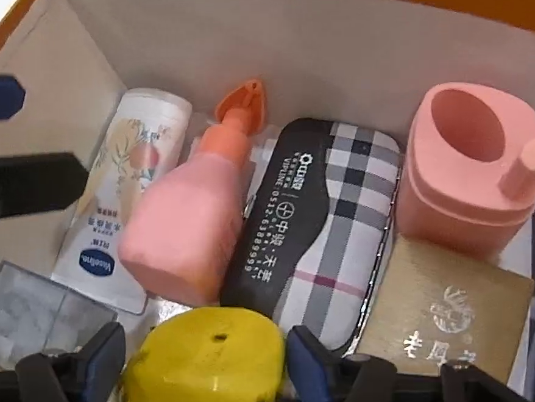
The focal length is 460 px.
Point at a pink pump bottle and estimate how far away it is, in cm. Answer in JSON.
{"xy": [182, 232], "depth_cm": 19.4}
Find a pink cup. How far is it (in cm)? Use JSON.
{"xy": [480, 155], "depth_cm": 15.5}
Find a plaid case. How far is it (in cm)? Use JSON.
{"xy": [324, 296], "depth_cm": 18.6}
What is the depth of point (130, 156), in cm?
23.4
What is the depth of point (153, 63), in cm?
21.2
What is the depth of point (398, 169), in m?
0.20
